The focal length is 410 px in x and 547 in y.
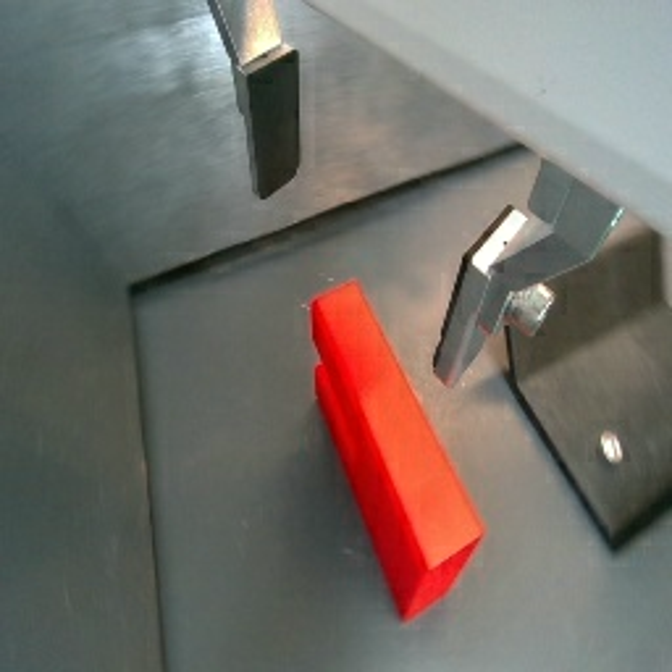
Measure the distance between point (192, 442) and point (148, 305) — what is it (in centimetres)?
9.1

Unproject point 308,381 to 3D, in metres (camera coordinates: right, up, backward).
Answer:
(-0.012, -0.020, -0.248)

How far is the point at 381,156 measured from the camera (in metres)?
0.32

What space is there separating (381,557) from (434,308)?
13.2cm

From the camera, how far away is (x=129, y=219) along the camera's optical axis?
0.890ft

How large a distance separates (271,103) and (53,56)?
0.643 feet

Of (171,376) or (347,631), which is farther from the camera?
(171,376)

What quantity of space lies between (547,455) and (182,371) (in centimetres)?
21.3

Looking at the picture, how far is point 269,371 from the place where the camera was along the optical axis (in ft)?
0.82

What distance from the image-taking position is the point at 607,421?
22.3cm

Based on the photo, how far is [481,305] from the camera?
111mm

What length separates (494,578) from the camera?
0.633ft

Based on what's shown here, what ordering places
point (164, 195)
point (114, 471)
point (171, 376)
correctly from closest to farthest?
point (114, 471) → point (171, 376) → point (164, 195)

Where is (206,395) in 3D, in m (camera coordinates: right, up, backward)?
(-0.072, -0.025, -0.244)

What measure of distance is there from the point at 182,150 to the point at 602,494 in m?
0.29

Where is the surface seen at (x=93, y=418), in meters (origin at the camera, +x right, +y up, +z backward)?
(-0.118, -0.030, -0.204)

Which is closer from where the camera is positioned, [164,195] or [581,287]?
[581,287]

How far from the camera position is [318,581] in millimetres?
194

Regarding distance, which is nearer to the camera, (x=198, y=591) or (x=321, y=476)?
(x=198, y=591)

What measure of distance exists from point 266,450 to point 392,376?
8.9cm

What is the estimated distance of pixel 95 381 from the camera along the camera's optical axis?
217mm

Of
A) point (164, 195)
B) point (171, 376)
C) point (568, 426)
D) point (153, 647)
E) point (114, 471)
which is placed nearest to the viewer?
point (153, 647)

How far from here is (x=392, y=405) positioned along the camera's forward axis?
16.5 centimetres
